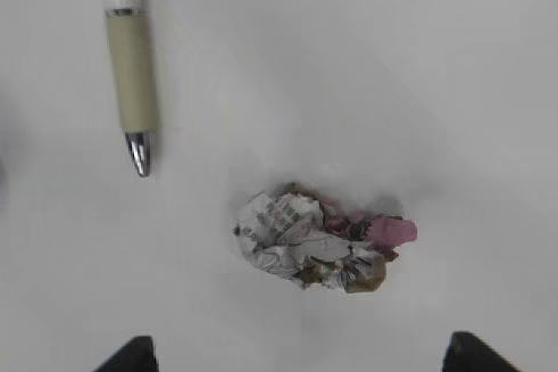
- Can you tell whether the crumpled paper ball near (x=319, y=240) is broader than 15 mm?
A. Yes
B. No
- A
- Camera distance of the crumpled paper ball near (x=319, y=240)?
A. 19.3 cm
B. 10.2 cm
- A
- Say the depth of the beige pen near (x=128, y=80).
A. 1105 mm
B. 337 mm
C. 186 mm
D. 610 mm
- C
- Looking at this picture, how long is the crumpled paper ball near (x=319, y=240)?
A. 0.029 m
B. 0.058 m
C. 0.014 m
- B
